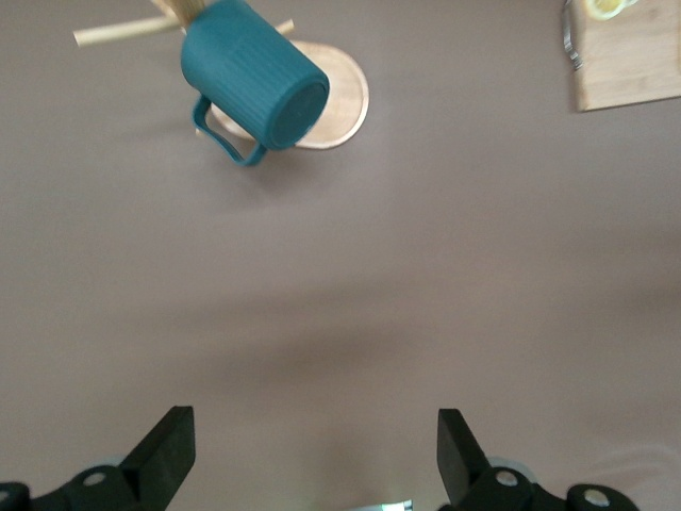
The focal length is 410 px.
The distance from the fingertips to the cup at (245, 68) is 10.3 inches.
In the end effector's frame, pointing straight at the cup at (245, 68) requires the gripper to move up.
